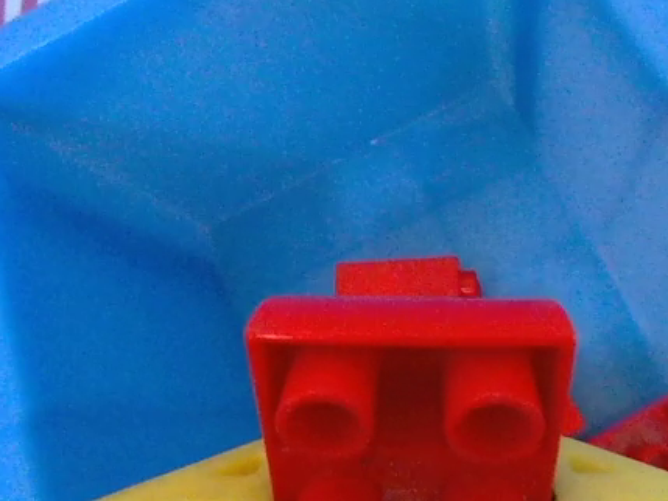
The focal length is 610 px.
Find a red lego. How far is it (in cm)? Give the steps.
Position in the image: (413, 413)
Edge pixels: (267, 449), (556, 449)
Apparent size = 556 - 267 = 289 px
Physical size ≈ 3.1 cm
Distance from the camera = focal length × physical size / apparent size = 610 × 3.1 / 289 = 6.5 cm
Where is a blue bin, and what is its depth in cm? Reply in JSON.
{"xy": [391, 58], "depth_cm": 18.5}
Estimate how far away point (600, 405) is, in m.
0.190
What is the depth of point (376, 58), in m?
0.182
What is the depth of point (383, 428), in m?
0.066
